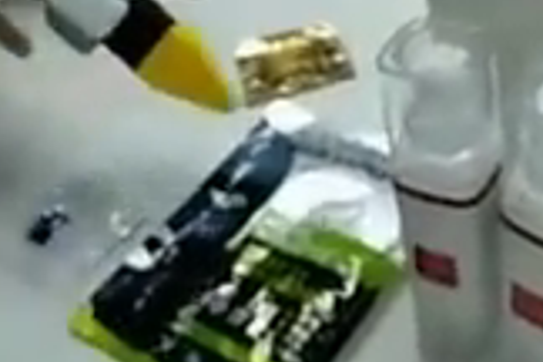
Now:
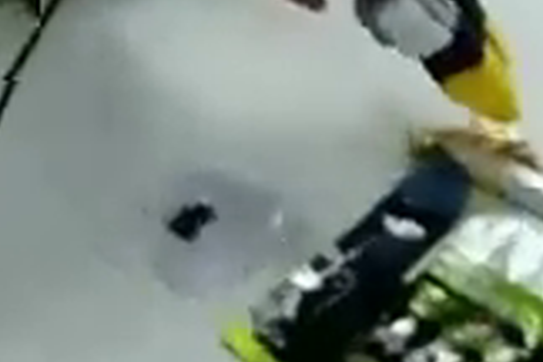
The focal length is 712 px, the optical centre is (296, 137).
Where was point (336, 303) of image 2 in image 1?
[166, 278]
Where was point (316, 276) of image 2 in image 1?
[149, 257]
